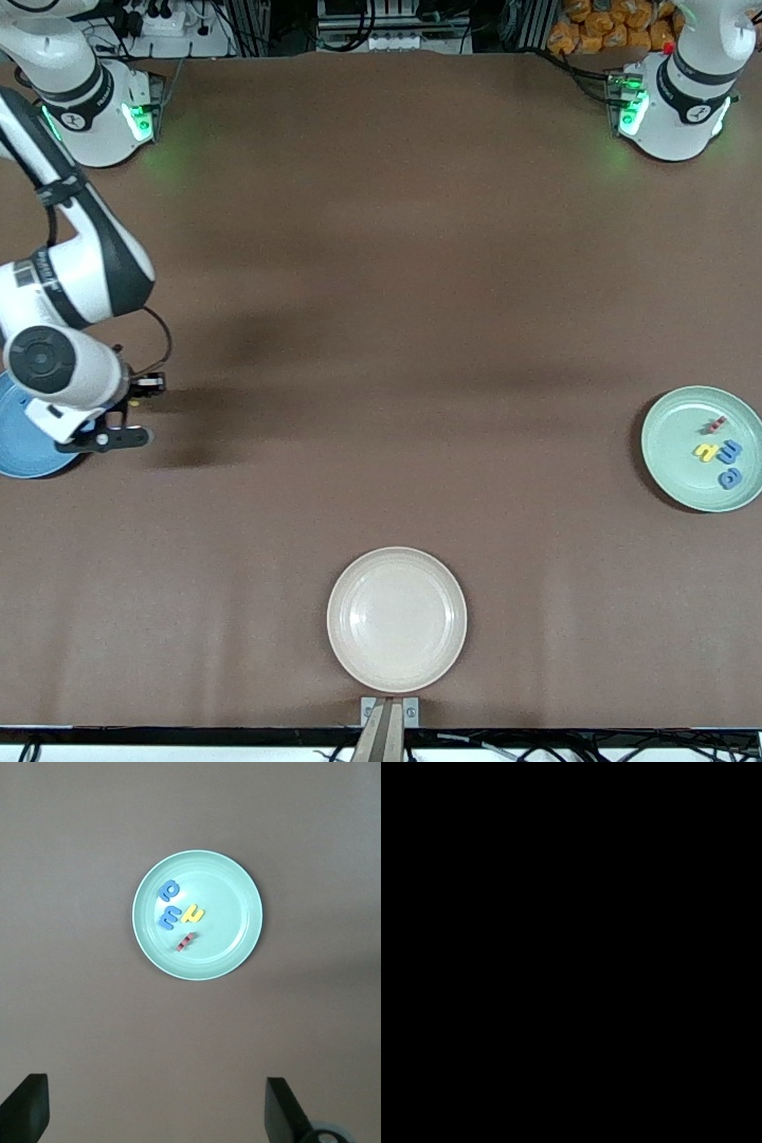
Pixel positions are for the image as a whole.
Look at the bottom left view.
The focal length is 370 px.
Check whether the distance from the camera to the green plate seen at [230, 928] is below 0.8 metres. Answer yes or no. yes
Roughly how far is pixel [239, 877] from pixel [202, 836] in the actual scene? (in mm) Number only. 86
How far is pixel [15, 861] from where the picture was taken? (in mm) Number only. 600
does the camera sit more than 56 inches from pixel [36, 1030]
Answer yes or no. no
